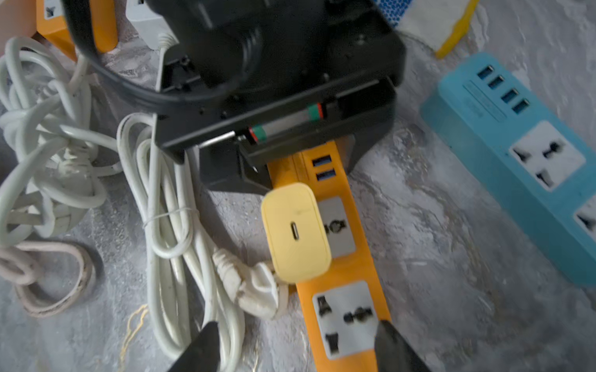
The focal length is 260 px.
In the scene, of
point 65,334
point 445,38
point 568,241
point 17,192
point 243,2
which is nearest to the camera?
point 243,2

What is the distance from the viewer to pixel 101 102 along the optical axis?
23.0 cm

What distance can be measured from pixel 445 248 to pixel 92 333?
10.15 inches

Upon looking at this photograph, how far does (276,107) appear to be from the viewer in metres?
0.099

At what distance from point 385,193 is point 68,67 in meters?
0.297

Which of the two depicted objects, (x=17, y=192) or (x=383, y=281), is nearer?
(x=17, y=192)

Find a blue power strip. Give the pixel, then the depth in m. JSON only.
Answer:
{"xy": [546, 185], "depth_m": 0.163}

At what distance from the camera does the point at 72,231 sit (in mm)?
206

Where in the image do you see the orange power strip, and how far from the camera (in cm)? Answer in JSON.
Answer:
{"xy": [358, 269], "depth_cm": 15.5}

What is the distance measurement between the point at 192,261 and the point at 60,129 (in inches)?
4.48

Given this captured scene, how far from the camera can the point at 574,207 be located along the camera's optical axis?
6.22 inches

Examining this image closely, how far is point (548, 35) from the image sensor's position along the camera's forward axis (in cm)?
22.2

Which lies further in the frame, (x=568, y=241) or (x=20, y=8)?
(x=20, y=8)

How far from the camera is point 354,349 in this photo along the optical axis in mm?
145

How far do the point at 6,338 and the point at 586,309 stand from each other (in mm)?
405

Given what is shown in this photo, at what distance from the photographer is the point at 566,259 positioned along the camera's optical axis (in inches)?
6.64

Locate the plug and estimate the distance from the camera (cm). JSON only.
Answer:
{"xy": [295, 231], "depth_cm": 12.4}

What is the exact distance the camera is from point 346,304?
15.1 cm

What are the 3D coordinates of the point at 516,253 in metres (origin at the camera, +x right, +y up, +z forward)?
(0.154, -0.044, 0.183)

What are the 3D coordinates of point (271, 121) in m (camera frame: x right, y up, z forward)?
(-0.010, 0.024, 0.103)
